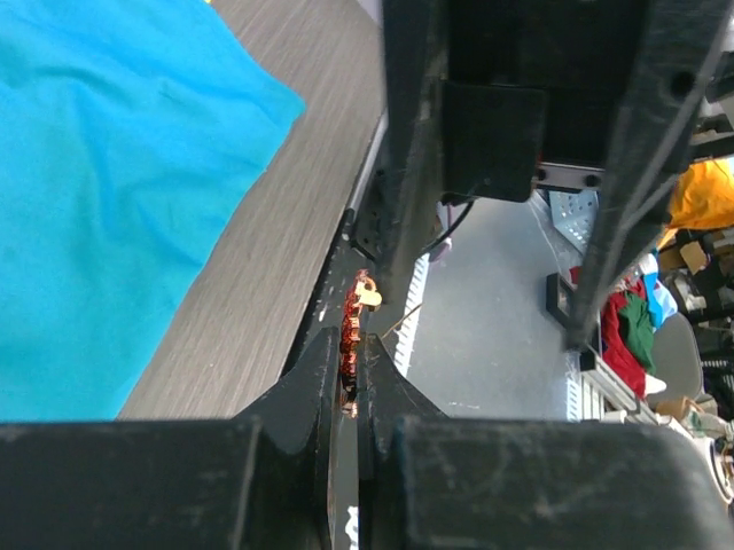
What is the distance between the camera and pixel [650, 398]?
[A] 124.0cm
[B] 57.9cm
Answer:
A
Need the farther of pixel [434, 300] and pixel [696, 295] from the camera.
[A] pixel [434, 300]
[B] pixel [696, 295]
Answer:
B
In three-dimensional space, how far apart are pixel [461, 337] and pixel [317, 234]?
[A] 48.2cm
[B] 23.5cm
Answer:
B
